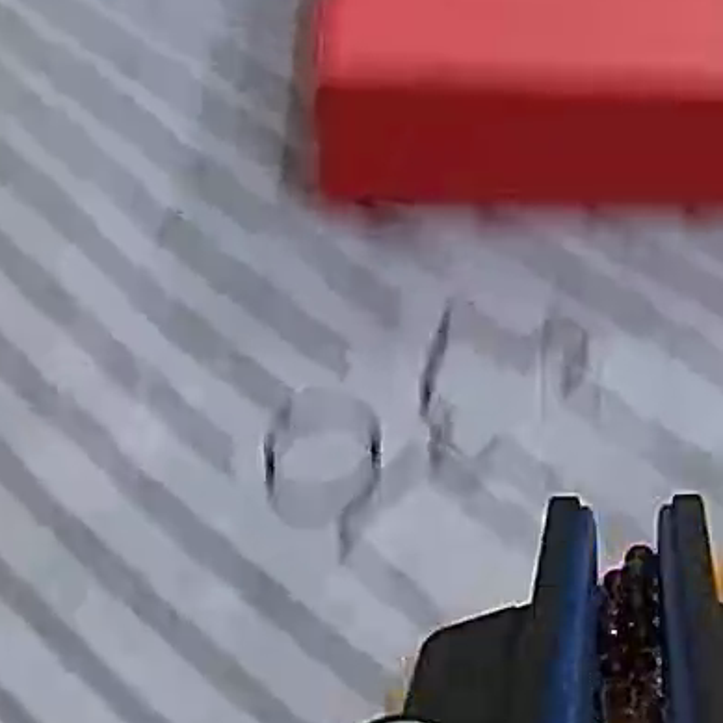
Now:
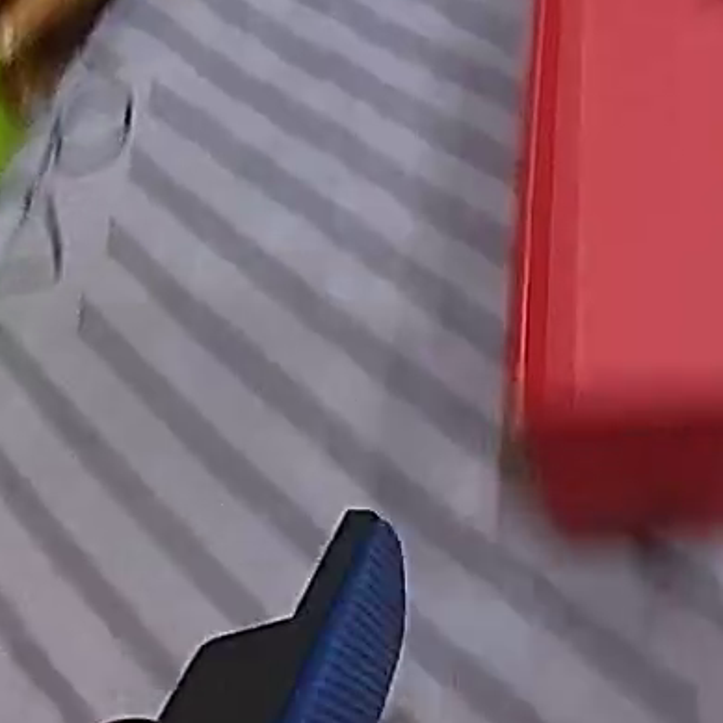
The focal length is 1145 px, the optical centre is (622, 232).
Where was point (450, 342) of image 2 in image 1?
[250, 87]
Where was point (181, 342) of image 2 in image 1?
[48, 83]
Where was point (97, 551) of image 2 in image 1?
out of view
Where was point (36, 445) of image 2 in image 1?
out of view
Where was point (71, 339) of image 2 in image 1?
out of view
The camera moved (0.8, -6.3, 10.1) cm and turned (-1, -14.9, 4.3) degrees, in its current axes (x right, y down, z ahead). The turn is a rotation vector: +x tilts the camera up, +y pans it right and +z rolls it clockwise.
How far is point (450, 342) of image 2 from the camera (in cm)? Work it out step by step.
Match in image 1: (250, 87)
Lens distortion: too large to triangulate
Depth ≈ 22.9 cm
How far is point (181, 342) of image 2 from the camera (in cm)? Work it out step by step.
Match in image 1: (48, 83)
Lens distortion: too large to triangulate
Depth ≈ 23.3 cm
